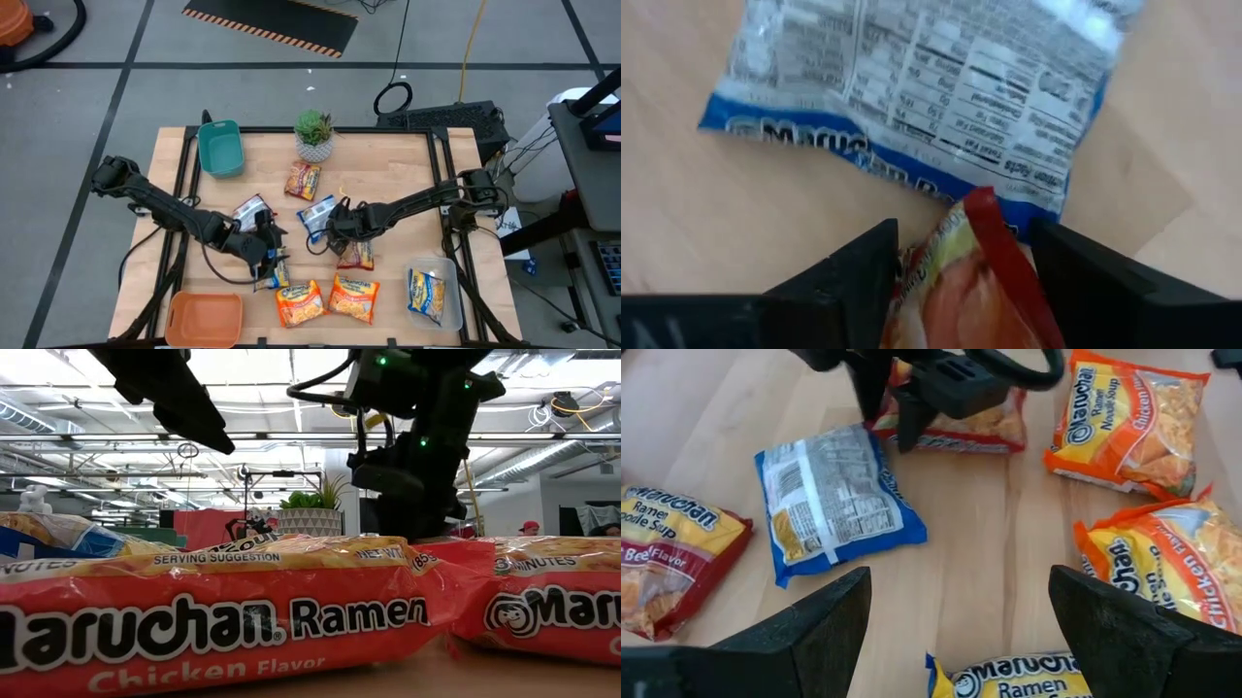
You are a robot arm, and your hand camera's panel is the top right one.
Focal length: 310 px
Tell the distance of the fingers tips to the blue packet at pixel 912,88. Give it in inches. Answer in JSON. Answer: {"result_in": 2.0}
